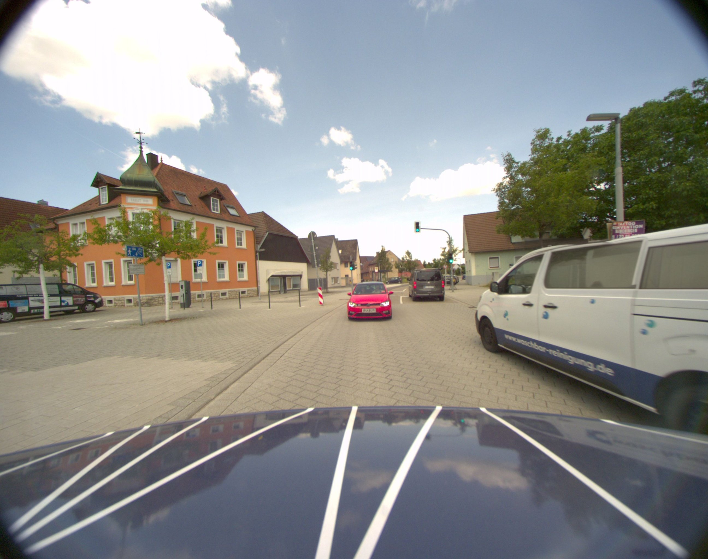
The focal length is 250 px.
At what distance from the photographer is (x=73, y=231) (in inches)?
787

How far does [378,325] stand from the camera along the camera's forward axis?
877 centimetres

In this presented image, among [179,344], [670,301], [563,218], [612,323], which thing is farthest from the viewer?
[563,218]

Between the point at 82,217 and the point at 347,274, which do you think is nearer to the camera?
the point at 82,217

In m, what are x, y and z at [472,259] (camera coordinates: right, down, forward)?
(14.95, -2.94, 31.63)

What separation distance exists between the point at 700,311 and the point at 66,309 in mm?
23486

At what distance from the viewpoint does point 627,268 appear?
241 centimetres

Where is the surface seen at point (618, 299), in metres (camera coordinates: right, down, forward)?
(2.58, 0.16, 2.44)

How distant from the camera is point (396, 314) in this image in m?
11.3

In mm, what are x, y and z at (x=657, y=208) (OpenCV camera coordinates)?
(23674, -5809, 19483)

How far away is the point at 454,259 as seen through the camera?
25005mm

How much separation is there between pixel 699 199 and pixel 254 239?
35890mm

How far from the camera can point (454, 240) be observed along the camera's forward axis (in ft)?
80.0

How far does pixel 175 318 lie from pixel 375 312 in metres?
10.2

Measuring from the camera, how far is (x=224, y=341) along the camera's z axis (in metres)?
7.07

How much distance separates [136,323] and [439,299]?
49.0ft

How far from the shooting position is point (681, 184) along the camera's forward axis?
17.6 m

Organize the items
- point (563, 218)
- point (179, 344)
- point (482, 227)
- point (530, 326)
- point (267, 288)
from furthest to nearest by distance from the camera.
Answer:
1. point (482, 227)
2. point (267, 288)
3. point (563, 218)
4. point (179, 344)
5. point (530, 326)

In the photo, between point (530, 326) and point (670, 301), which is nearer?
point (670, 301)

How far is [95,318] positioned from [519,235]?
21196mm

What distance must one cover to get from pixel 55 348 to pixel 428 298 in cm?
1433

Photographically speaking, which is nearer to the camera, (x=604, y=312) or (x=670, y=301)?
(x=670, y=301)

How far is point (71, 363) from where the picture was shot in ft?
18.3
